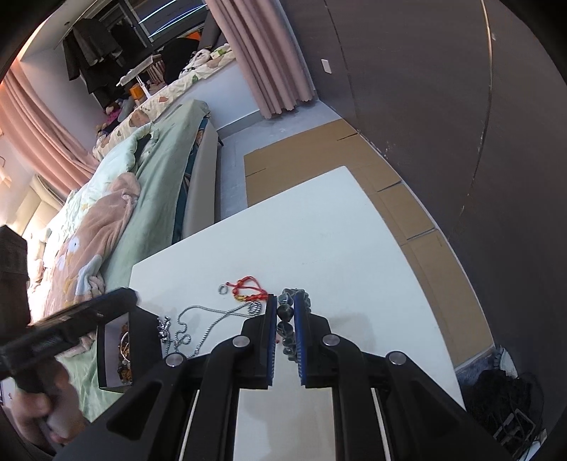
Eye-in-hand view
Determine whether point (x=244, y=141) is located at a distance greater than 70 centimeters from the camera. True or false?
true
